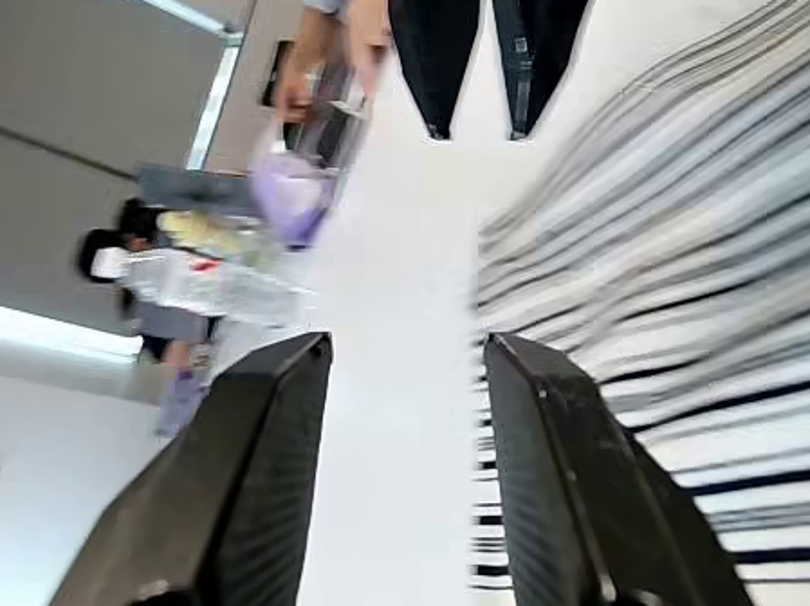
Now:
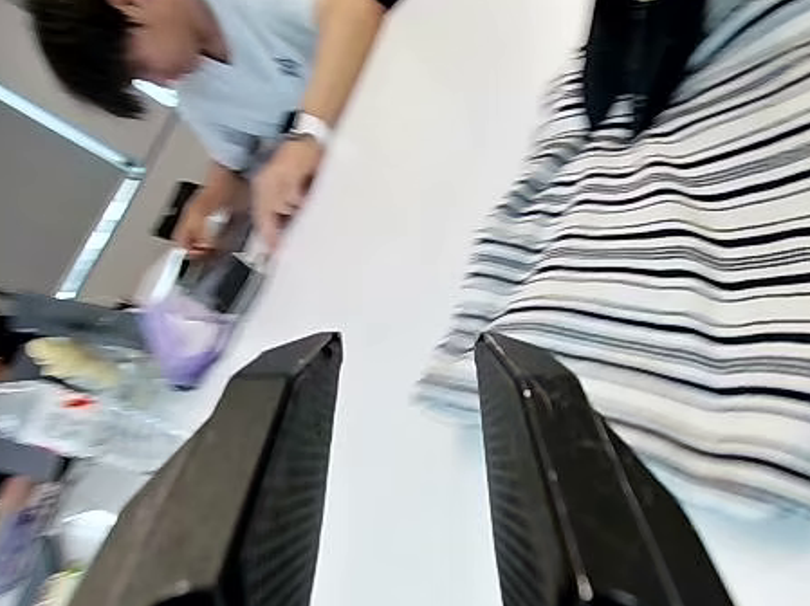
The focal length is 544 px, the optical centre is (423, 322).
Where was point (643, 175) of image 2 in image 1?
moved
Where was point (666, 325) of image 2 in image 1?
moved
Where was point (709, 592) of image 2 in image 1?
on the gripper
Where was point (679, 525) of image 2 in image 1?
on the gripper
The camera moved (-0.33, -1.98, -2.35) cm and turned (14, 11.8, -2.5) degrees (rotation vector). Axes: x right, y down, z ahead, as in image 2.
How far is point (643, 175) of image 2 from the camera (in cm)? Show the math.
In image 1: it moved, so can't triangulate
Depth: about 23.4 cm
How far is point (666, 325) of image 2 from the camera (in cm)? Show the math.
In image 1: it moved, so can't triangulate
Depth: about 19.1 cm
